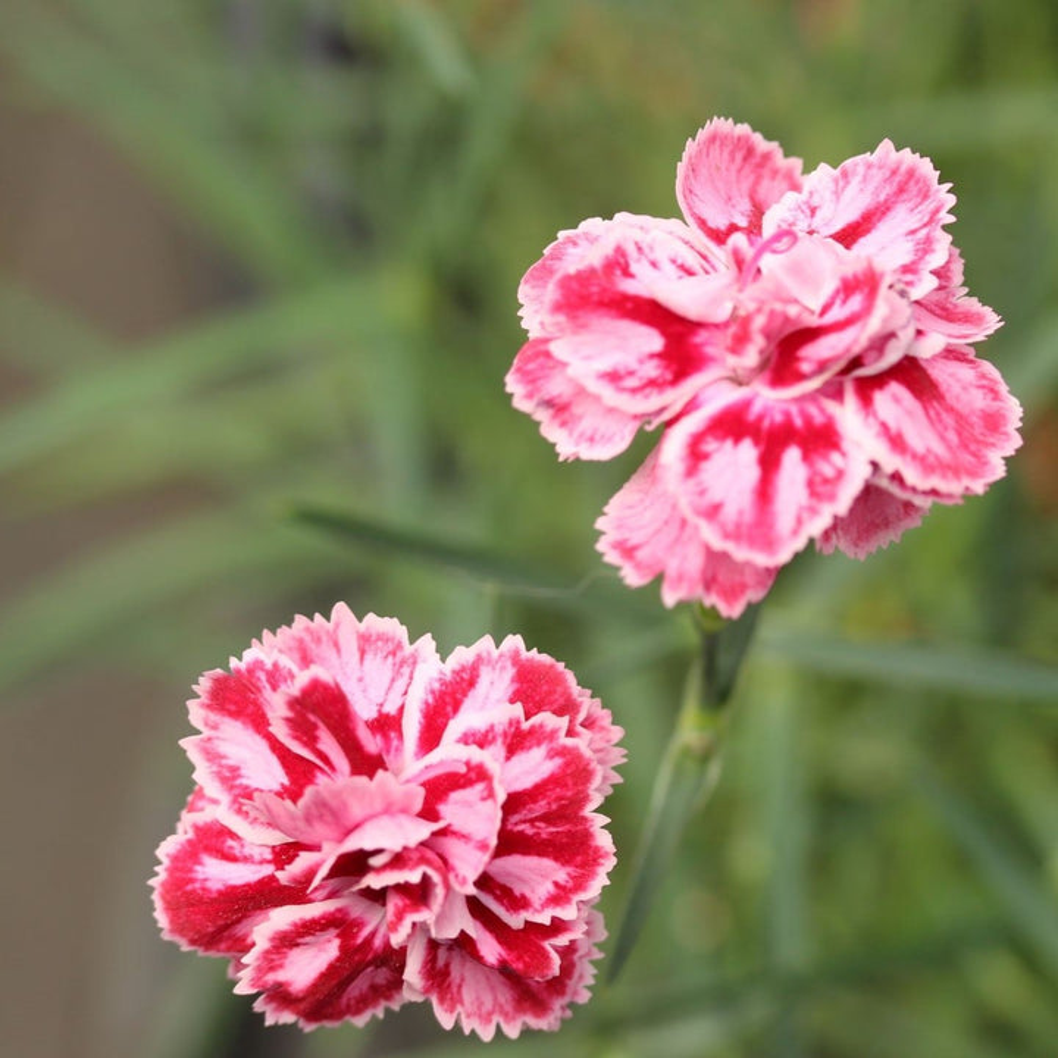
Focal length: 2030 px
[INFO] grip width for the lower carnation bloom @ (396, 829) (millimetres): 33
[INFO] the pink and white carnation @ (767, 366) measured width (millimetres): 39
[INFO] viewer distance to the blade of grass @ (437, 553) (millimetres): 208
